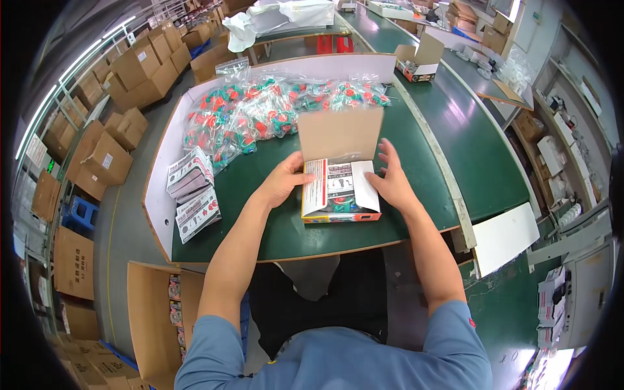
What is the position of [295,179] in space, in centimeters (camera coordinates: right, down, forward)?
(-5.0, -3.1, 41.9)

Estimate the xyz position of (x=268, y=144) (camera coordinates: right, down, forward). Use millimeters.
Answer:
(-153, -149, 577)

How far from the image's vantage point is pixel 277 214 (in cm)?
48.6

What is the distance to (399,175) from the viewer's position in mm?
389

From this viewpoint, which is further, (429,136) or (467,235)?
(429,136)

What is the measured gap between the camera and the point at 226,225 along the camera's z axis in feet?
1.621

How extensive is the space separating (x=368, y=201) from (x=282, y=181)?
0.603 ft

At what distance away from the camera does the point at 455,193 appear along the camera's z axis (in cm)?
45.7

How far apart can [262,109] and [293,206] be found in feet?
1.048

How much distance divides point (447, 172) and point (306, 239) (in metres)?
0.429

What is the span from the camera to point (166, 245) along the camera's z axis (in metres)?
0.417

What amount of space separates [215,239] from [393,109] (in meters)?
0.693

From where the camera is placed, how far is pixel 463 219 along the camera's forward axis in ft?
1.400

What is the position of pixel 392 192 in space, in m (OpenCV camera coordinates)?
(0.145, -0.003, 0.381)

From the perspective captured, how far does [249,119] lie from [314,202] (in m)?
0.353

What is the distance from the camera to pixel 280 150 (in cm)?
57.9

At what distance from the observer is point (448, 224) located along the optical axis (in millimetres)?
427

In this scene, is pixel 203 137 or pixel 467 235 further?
pixel 203 137

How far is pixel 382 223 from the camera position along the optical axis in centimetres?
44.5

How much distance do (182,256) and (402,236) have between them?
1.912 ft
